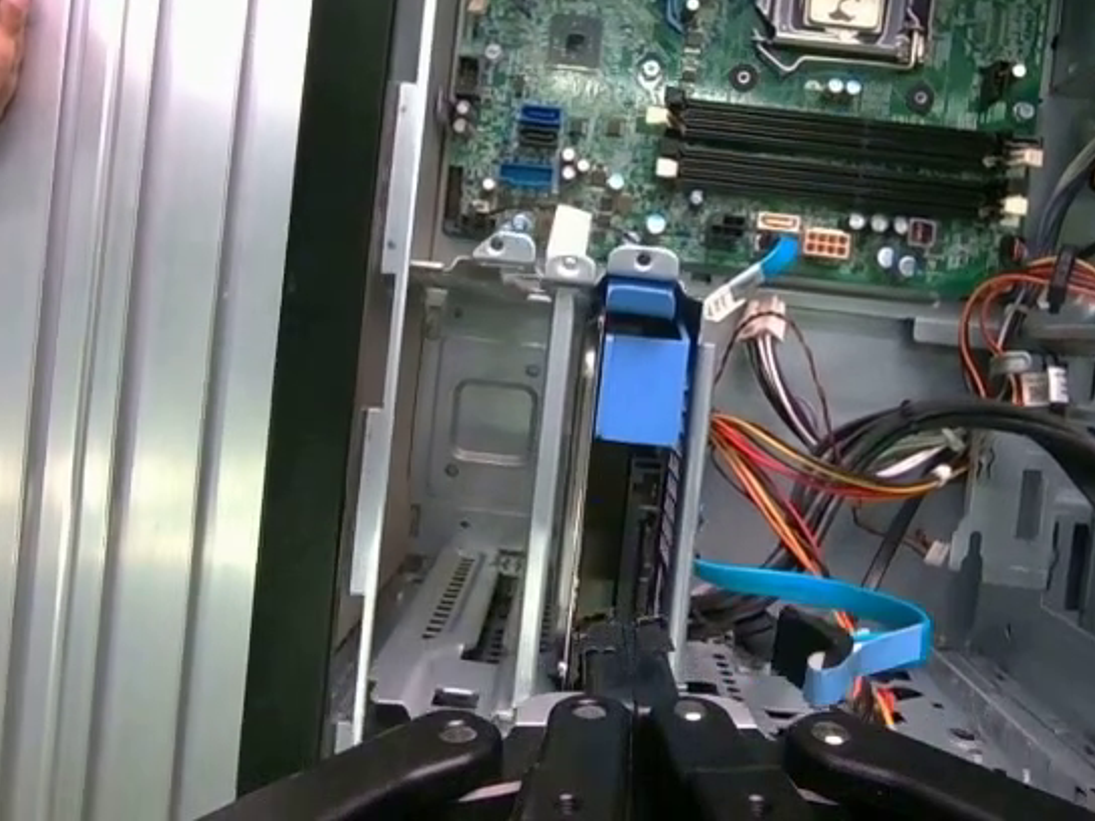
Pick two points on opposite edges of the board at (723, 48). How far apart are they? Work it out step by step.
True span ~ 24.5 cm
Edges: (462, 22), (1039, 81)
Span in pixels = sqrt((1039 - 462)**2 + (81 - 22)**2) = 580 px
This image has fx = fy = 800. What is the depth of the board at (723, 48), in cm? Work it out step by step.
Depth = focal length * true span / span in pixels = 800 * 24.5 / 580 = 33.8 cm
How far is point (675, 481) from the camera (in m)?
0.204
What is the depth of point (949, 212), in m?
0.329
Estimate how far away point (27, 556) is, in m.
0.357
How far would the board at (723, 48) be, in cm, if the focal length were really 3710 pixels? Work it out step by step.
Depth = focal length * true span / span in pixels = 3710 * 24.5 / 580 = 156.7 cm
